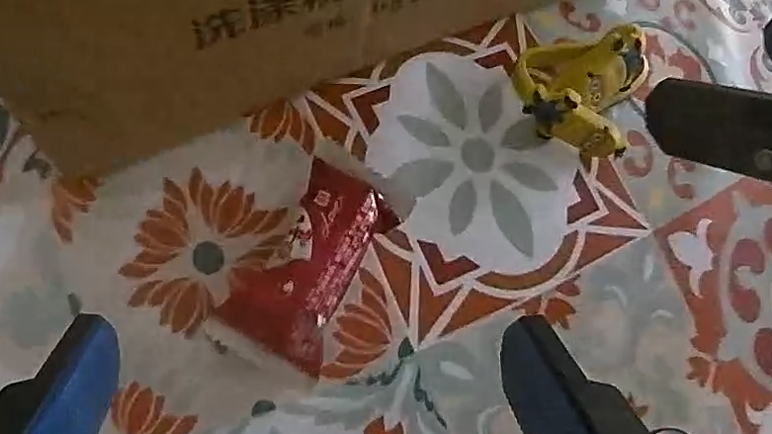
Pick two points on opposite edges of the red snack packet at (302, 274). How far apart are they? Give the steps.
Real size ~ 5.4 cm
Edges: (264, 349), (353, 176)
Size in the image = sqrt((353 - 264)**2 + (349 - 176)**2) = 195 px
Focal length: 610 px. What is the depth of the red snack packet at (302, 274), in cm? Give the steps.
Depth = focal length * real size / size in the image = 610 * 5.4 / 195 = 16.9 cm
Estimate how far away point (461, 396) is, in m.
0.165
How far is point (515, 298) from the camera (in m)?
0.177
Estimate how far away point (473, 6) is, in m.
0.197
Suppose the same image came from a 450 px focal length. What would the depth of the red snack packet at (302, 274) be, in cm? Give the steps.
Depth = focal length * real size / size in the image = 450 * 5.4 / 195 = 12.5 cm
